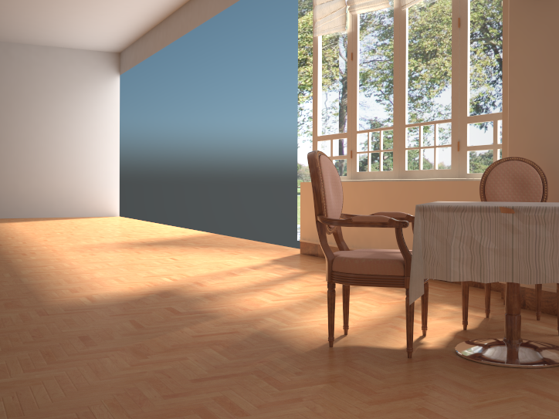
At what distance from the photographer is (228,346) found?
10.7 ft

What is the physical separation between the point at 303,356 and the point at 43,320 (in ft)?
5.46

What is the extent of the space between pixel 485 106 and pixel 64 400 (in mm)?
3850

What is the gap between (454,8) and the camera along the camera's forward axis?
5.46 meters

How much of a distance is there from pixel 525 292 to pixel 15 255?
5.57 meters

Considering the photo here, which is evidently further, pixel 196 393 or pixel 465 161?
pixel 465 161

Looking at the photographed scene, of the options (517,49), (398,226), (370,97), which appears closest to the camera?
(398,226)

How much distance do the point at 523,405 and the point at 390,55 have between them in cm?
451

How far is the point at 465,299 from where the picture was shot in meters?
3.55

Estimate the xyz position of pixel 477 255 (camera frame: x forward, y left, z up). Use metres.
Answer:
(2.72, -0.80, -0.19)

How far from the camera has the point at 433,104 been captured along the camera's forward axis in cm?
574

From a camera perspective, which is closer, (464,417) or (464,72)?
(464,417)

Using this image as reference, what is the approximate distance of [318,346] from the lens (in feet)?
10.6

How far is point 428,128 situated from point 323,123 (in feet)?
6.14

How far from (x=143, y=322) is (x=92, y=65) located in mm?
13946

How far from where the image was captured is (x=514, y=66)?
4.19 meters

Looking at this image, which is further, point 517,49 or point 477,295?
point 477,295

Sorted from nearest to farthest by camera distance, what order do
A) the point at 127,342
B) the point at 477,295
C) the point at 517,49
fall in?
the point at 127,342
the point at 517,49
the point at 477,295

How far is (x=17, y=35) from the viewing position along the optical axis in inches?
598

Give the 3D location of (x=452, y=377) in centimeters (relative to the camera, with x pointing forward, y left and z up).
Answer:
(268, -68, -66)

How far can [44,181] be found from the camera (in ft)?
53.5

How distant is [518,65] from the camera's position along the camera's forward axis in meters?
4.16

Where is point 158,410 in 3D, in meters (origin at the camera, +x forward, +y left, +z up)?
(2.34, 0.40, -0.67)
